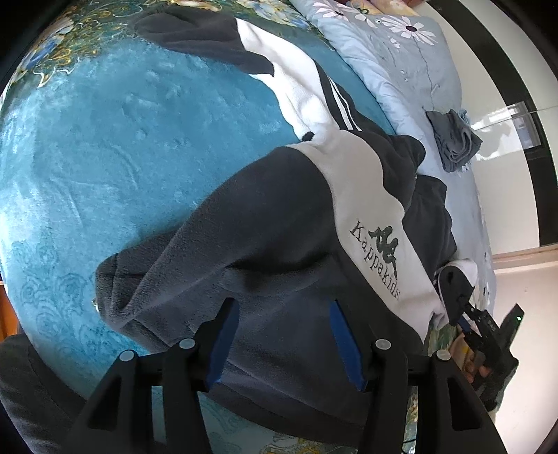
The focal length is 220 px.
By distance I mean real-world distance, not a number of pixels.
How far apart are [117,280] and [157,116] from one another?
15.4 centimetres

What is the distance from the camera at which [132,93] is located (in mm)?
141

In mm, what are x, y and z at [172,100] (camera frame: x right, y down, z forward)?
(-111, -145, 164)

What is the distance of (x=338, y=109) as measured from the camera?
254mm

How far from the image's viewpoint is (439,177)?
0.421 metres

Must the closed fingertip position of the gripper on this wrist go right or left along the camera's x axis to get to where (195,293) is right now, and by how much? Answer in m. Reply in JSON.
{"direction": "left", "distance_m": 0.060}

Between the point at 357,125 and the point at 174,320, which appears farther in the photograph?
the point at 357,125

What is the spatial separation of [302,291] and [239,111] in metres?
0.195

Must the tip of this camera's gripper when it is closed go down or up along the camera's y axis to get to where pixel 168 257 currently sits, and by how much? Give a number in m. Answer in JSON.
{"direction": "up", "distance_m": 0.025}

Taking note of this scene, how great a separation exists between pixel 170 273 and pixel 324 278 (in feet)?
0.400

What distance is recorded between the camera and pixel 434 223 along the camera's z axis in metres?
0.327

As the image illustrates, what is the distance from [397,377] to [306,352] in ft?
0.422

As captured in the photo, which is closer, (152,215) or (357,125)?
(152,215)

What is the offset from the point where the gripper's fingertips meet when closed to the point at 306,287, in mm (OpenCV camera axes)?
(21, 3, 42)

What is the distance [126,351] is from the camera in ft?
0.200

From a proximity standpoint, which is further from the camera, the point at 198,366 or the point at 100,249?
the point at 100,249

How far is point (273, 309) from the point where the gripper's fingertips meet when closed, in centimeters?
4.0

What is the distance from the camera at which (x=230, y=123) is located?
0.635ft

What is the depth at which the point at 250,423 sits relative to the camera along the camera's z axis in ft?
0.506

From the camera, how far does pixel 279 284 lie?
158mm

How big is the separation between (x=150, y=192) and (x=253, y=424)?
237mm

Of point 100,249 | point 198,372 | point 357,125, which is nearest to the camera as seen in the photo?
point 198,372

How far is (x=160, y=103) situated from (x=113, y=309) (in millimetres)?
191

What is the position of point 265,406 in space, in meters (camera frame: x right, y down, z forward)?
(-0.014, 0.159, 0.162)

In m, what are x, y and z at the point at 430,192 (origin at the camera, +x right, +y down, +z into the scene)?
(0.292, -0.095, 0.339)

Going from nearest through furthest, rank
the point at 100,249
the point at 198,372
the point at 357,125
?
the point at 198,372, the point at 100,249, the point at 357,125

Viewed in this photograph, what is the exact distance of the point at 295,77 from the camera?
0.228 m
